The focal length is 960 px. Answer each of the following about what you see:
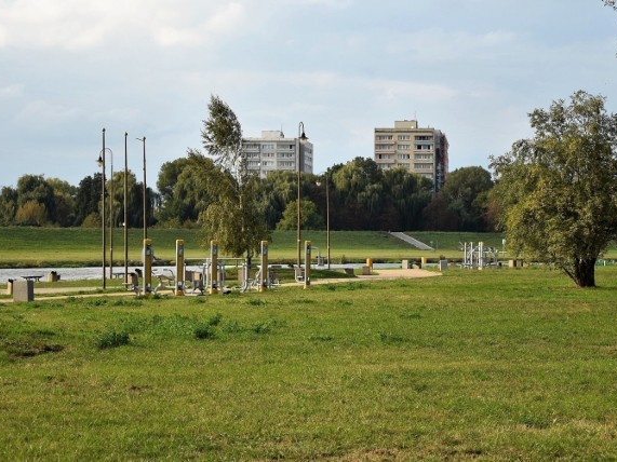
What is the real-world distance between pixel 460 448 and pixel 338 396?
107 inches

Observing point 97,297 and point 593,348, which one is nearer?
point 593,348

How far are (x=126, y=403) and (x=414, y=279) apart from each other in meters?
36.7

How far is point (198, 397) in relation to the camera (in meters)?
10.7

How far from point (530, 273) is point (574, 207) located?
18.4 m

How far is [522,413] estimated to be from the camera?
9.74m

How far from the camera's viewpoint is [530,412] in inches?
386

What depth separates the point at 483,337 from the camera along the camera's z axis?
17379mm

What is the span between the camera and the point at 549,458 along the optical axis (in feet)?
26.1

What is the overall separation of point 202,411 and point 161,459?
6.64 feet

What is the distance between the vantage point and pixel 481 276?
4949 centimetres

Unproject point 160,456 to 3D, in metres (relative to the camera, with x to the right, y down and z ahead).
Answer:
(-1.22, 1.86, 7.91)

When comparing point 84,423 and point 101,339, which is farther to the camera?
point 101,339

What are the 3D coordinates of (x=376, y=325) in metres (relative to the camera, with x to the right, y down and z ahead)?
(1.41, 1.96, 19.88)

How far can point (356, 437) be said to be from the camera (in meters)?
8.61

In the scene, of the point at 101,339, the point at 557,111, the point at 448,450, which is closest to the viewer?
the point at 448,450

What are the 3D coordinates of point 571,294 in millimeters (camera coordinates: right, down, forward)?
(8622, 2076, 31616)

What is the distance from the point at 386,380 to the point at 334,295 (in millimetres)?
20158

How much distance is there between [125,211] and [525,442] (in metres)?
47.8

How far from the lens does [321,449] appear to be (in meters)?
8.16

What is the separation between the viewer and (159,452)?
8008 mm

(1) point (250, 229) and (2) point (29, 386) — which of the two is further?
(1) point (250, 229)

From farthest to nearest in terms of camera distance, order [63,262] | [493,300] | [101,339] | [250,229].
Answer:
[63,262], [250,229], [493,300], [101,339]
